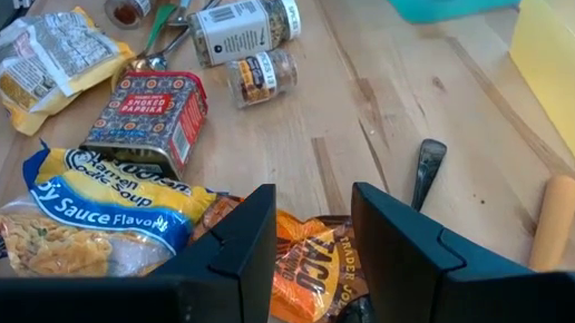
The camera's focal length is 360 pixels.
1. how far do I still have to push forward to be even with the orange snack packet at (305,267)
7.8 centimetres
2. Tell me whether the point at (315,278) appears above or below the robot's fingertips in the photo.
below
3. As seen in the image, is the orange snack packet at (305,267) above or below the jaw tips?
below
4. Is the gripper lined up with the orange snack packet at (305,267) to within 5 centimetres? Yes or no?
no
